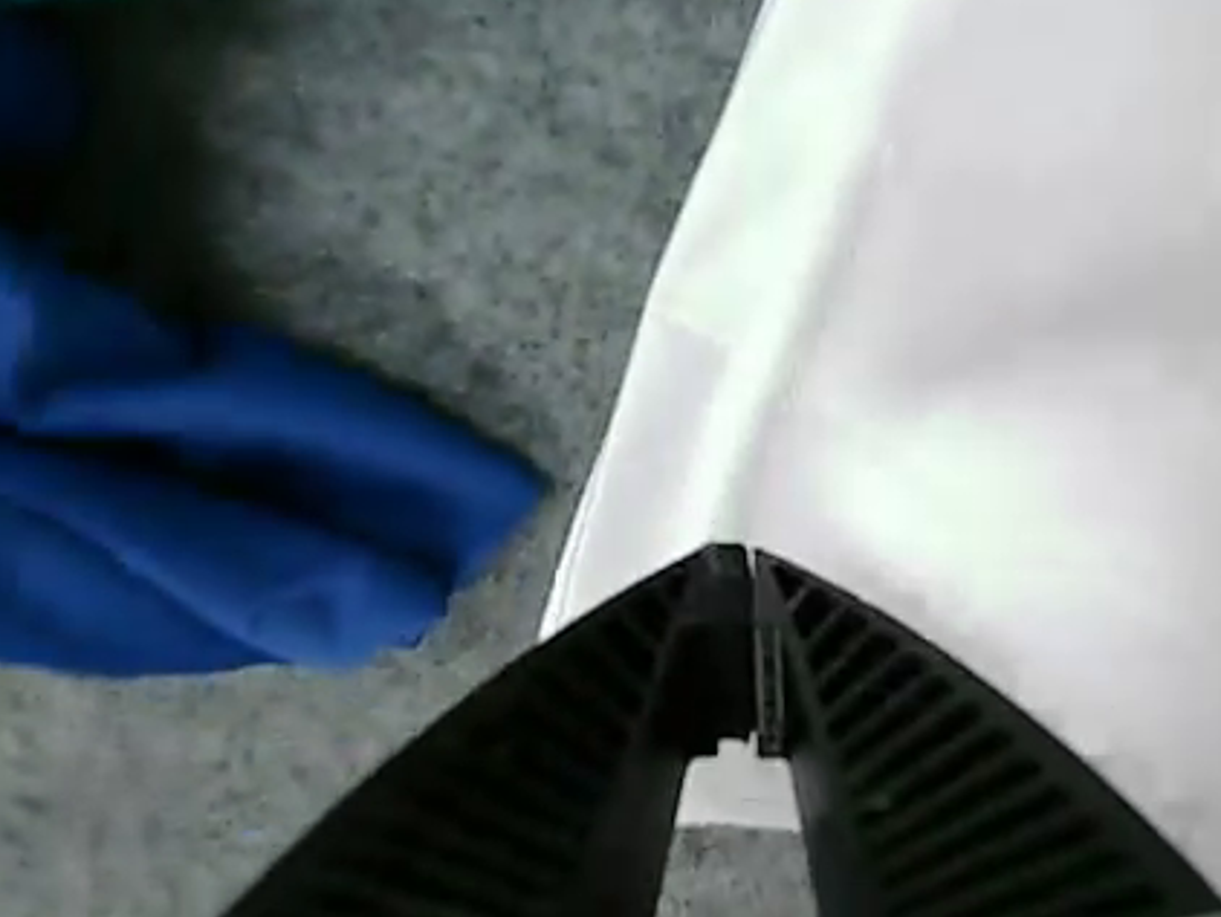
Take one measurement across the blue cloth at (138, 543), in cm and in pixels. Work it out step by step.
Physical size ≈ 4.0 cm
Edge pixels: (84, 671), (231, 327)
Apparent size = √((231 - 84)² + (671 - 327)²) = 374 px
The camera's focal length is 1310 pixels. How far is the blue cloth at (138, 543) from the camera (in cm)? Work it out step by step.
Depth = focal length × physical size / apparent size = 1310 × 4.0 / 374 = 14.0 cm
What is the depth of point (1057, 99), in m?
0.150
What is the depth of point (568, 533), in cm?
16.6
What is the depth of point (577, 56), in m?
0.147
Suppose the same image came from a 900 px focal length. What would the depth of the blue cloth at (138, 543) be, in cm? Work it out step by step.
Depth = focal length × physical size / apparent size = 900 × 4.0 / 374 = 9.6 cm
